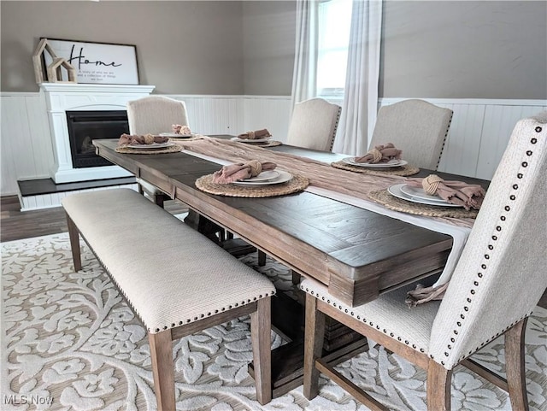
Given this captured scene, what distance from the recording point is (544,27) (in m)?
2.35

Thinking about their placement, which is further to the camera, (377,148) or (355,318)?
(377,148)

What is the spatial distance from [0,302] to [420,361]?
208 centimetres

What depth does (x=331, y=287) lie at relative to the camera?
838 millimetres

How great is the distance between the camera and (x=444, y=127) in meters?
1.98

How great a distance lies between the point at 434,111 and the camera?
202 cm

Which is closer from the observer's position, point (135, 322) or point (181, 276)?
point (181, 276)

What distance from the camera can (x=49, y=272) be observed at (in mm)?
2402

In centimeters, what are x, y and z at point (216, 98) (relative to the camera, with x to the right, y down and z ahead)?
(-74, -139, 516)

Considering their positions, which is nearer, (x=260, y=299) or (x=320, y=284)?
(x=320, y=284)

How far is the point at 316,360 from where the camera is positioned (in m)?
1.37

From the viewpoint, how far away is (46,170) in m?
4.28

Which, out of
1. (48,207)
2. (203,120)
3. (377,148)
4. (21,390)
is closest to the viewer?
(21,390)

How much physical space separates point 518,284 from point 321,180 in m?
0.73

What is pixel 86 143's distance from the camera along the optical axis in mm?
4230

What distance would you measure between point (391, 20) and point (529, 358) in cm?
264

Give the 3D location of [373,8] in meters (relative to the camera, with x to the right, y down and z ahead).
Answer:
(0.83, -1.62, 3.27)

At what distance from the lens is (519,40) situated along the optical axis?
8.11 ft

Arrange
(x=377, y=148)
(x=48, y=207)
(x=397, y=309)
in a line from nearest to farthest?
1. (x=397, y=309)
2. (x=377, y=148)
3. (x=48, y=207)

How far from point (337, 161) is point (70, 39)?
3.60 metres

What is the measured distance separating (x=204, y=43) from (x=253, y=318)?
4489 mm

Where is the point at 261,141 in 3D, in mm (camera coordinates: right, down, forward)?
(-77, -400, 2482)

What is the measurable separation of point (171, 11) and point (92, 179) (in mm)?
2194
